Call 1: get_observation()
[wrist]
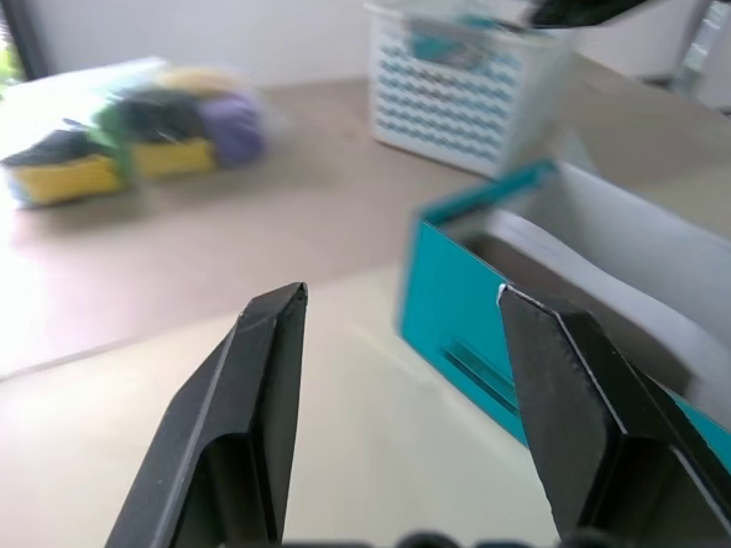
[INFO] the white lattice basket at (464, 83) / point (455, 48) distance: 1.2 inches
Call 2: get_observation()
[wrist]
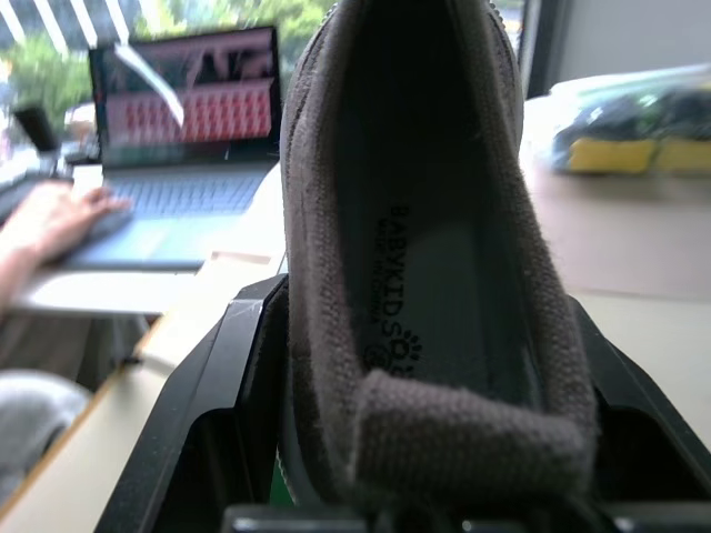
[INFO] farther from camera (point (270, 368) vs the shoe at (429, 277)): the shoe at (429, 277)
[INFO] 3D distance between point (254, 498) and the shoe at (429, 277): 2.5 inches
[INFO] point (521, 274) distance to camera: 2.5 inches
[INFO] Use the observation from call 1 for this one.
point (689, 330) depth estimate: 8.5 inches
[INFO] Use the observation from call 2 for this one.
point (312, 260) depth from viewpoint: 2.5 inches
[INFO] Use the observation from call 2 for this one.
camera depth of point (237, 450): 2.5 inches
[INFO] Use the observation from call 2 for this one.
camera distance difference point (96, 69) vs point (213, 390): 23.2 inches
